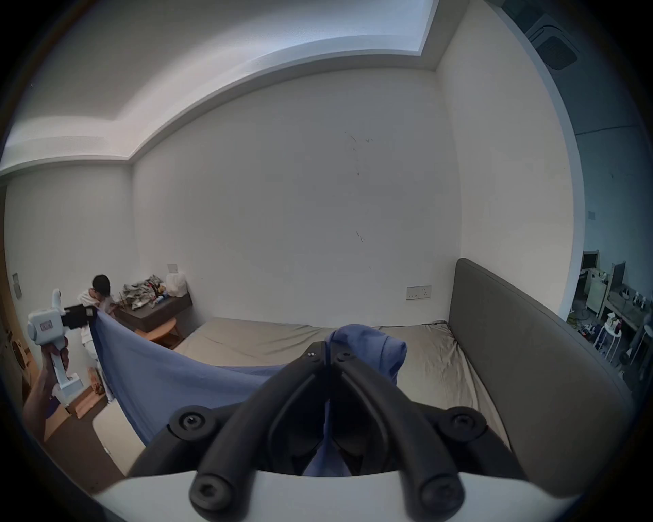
The camera sees the spot at pixel (x=175, y=306) at a depth of 1395 mm.
Straight-line distance, the spot at pixel (x=175, y=306) to the spot at pixel (x=354, y=117): 2089 mm.
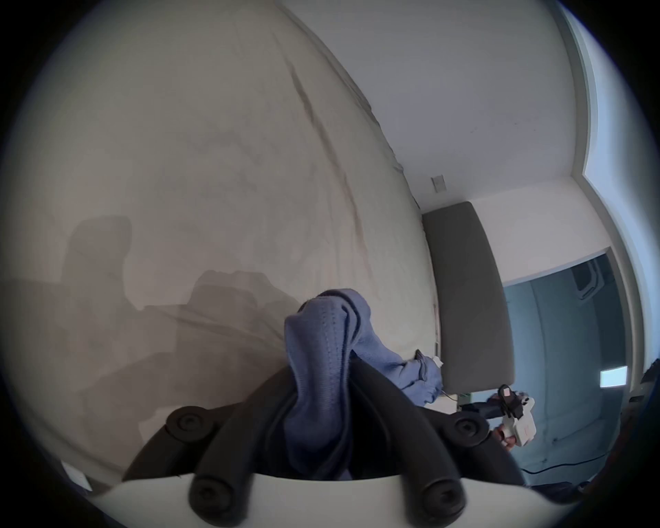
The camera sees the spot at pixel (x=354, y=238) at a depth of 357 mm.
Straight-line distance, the spot at pixel (x=354, y=238) to the spot at pixel (x=427, y=202): 1542 mm.
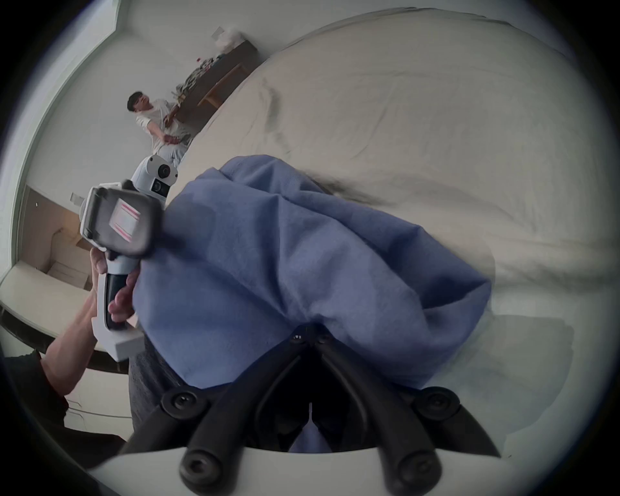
The camera sees the spot at pixel (x=200, y=118) at a depth of 1274 mm.
Straight-line distance, the spot at pixel (x=200, y=118) to the spot at pixel (x=201, y=170): 1644 mm.
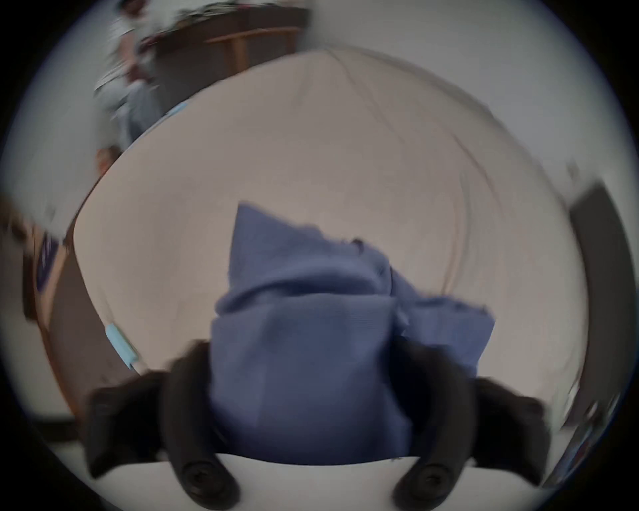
The camera sees the spot at pixel (x=372, y=183) at a depth of 221 mm.
Straight-line distance, the spot at pixel (x=392, y=163) to the spot at pixel (x=352, y=91): 272 mm.
